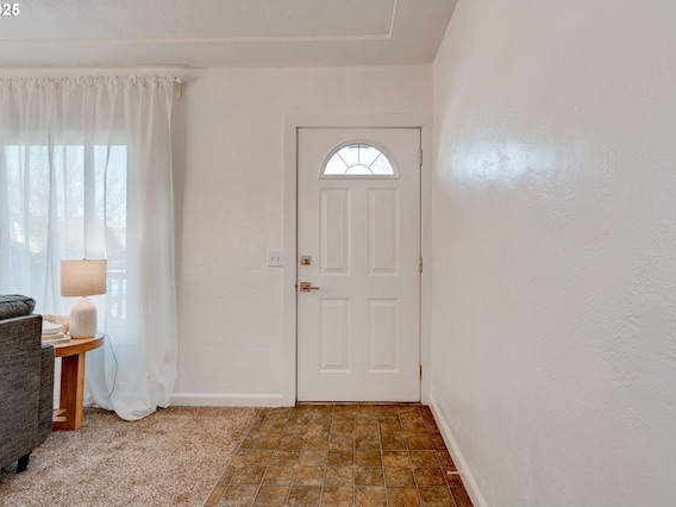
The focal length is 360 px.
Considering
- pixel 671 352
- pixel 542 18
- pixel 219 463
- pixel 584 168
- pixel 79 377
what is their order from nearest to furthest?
pixel 671 352 < pixel 584 168 < pixel 542 18 < pixel 219 463 < pixel 79 377

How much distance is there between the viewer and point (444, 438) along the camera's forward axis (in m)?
2.12

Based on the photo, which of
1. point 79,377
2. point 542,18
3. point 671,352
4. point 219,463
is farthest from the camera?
point 79,377

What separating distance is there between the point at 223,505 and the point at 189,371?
1.25 meters

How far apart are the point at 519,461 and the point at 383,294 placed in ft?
5.08

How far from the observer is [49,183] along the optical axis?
2646 millimetres

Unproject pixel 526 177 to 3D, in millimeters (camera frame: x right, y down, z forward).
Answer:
(605, -242, 1123)

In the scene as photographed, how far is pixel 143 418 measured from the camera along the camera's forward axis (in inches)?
97.4

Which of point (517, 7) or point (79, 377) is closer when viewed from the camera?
point (517, 7)

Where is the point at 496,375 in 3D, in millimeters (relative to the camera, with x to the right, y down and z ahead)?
(615, 471, 1358)

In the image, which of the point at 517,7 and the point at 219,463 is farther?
the point at 219,463

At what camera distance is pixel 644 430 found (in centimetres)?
66

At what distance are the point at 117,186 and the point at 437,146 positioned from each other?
233 cm

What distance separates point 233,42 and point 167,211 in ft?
4.08

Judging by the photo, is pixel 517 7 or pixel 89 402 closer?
pixel 517 7

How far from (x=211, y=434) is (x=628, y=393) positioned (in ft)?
7.38

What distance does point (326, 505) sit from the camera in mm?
1613

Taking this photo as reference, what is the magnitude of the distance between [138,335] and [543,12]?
9.38ft

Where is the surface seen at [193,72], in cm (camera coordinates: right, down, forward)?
(-108, -136, 269)

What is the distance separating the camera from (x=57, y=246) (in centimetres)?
264

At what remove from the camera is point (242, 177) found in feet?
8.81

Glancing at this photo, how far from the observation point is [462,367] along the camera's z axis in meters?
1.81

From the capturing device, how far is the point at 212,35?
7.60ft
